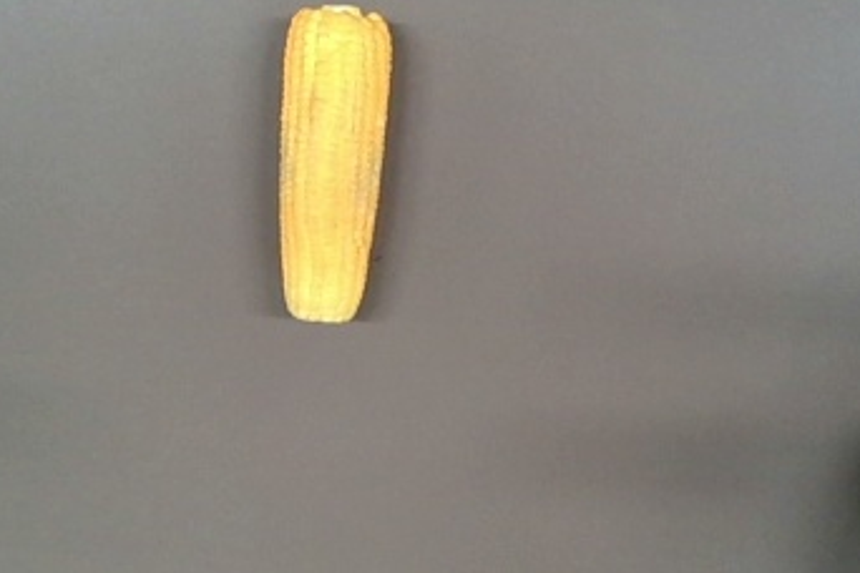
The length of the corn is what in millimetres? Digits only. 151
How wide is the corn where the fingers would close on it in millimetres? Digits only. 47
